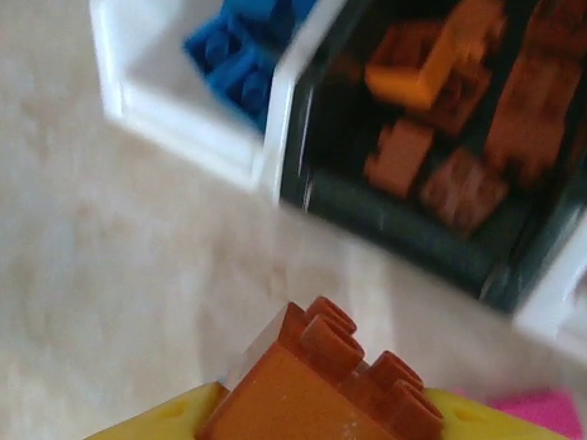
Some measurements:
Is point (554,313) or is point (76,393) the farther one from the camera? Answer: point (76,393)
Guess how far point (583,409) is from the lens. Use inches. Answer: 8.5 inches
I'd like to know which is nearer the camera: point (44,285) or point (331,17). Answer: point (331,17)
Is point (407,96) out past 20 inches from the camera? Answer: nope
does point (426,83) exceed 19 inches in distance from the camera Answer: nope
